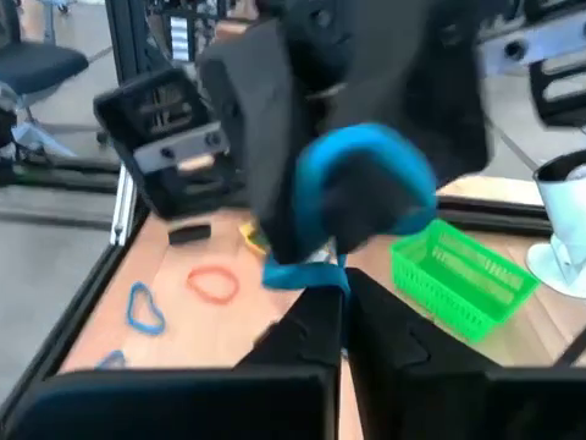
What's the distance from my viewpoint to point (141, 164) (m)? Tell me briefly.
Roughly 0.159 m from the viewpoint.
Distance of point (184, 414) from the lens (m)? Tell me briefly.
Approximately 0.036 m.
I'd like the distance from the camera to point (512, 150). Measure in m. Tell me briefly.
2.723 m.
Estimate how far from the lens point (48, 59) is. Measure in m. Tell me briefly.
The depth is 1.949 m.
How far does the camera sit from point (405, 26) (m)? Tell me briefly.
About 0.095 m.
